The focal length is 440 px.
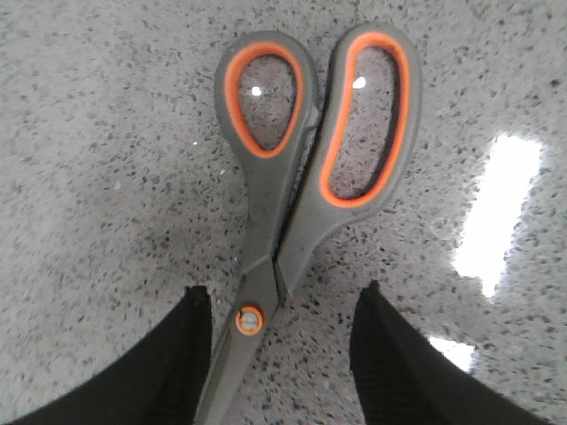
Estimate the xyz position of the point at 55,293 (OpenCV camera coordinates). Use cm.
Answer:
(-9.8, 4.2, 18.8)

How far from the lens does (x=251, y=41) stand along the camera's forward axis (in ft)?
0.544

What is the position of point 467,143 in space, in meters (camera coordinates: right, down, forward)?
(0.067, -0.019, 0.160)

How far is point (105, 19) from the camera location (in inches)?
7.27

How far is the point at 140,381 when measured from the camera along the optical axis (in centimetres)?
7.1

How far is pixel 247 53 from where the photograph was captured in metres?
0.166

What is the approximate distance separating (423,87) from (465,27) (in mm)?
26

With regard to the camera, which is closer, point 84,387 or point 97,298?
point 84,387

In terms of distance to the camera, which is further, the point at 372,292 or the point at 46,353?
the point at 46,353

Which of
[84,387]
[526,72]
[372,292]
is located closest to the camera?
[84,387]

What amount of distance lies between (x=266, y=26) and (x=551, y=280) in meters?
0.141

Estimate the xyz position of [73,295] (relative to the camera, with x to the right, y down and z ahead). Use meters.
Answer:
(-0.089, 0.043, 0.187)

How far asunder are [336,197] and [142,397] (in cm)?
11.3

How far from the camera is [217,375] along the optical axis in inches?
6.75

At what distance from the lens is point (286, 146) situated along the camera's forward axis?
0.162m

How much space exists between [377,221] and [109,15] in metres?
0.139

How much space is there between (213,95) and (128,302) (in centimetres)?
9.2

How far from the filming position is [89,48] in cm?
18.6

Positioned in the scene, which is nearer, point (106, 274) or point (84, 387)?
point (84, 387)

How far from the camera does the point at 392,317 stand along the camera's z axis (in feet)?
0.318

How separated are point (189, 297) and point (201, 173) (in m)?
0.083

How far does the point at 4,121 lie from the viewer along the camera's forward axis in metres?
0.193

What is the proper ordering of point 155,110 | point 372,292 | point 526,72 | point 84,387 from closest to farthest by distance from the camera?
point 84,387 → point 372,292 → point 526,72 → point 155,110
